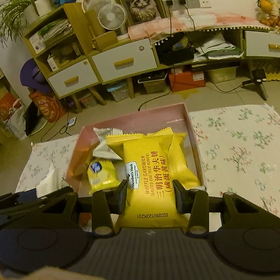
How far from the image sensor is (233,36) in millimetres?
707

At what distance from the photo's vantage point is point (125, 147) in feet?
0.45

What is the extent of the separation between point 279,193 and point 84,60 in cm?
108.7

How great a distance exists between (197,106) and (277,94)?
0.59m

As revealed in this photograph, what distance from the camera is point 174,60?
84.2 cm

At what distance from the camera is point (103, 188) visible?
271 millimetres

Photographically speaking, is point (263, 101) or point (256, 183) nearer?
point (256, 183)

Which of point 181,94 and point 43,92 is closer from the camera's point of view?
point 181,94

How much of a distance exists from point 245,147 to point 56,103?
1.40 metres

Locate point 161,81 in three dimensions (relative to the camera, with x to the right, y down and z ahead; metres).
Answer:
(0.138, -0.385, 0.991)

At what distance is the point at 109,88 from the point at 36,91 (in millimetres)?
663

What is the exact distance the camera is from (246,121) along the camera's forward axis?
0.29 metres

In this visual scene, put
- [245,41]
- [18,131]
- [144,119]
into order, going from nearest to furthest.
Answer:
[144,119], [245,41], [18,131]

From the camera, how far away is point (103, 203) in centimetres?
7.8

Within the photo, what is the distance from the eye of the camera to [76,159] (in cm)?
33.6

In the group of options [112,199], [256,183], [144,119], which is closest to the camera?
[112,199]

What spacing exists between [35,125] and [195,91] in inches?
60.80

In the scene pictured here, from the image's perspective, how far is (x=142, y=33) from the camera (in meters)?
0.76

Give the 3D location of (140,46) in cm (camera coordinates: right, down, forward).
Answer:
(-0.4, -53.3, 80.4)

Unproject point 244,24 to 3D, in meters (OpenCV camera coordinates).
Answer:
(0.578, -0.673, 0.584)

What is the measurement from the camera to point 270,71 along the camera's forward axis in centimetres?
82.9

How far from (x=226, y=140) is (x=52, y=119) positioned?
4.670 feet

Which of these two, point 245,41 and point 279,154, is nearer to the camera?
point 279,154
